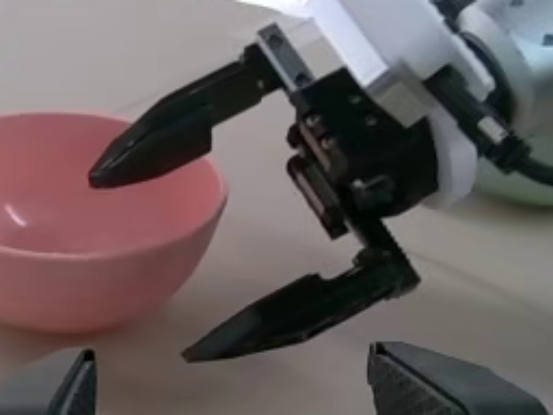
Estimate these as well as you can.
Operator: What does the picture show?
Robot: A robot arm with a black two-fingered gripper is next to a pink bowl on a pale surface, with dark gripper tips at the bottom edge.
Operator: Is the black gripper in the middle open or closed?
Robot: The black gripper in the middle is open.
Operator: The pink bowl at (x=48, y=221) and the point at (x=502, y=275): distance? In metres, please.
Robot: 0.220 metres
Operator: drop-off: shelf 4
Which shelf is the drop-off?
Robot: Shelf 4
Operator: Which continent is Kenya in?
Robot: Kenya is in Africa.
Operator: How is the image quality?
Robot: Soft and slightly blurry.
Operator: Check whether the distance from the camera to the pink bowl at (x=48, y=221) is below 0.21 metres. Return a boolean.
Robot: false
